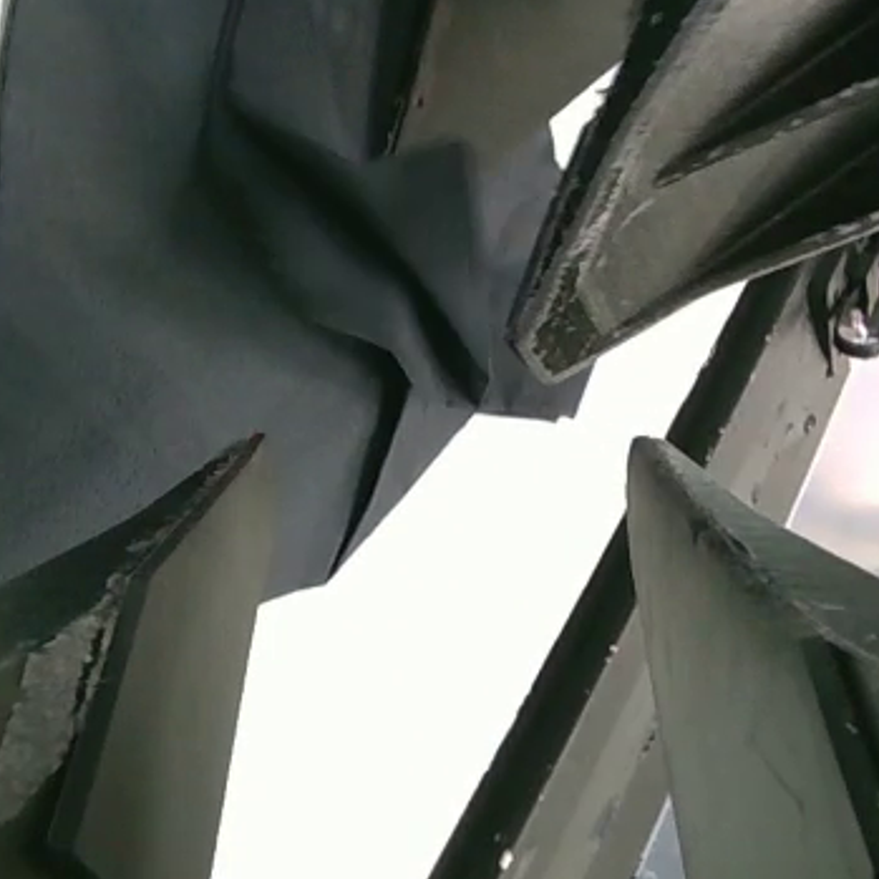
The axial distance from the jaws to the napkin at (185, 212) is 37 mm.
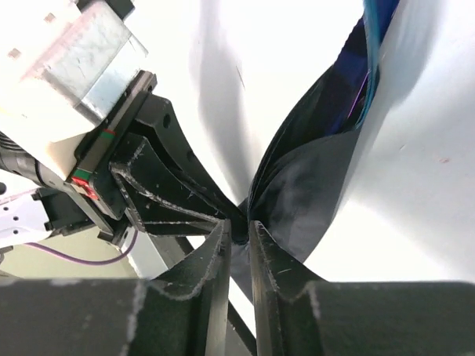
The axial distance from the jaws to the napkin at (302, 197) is 20 mm.
